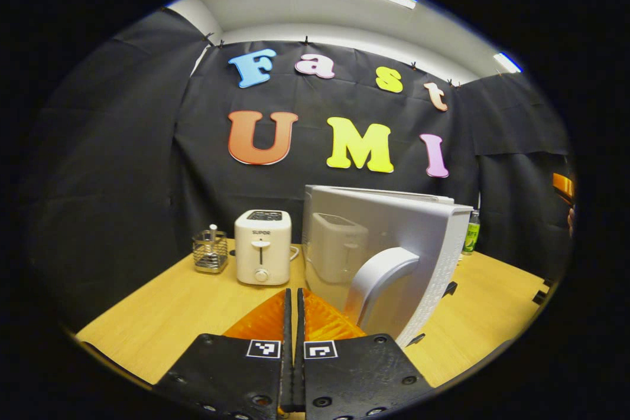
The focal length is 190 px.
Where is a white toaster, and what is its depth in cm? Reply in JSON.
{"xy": [262, 225], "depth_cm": 37.5}
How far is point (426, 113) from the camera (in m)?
0.835
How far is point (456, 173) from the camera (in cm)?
86.0
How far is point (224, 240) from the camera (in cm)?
47.4
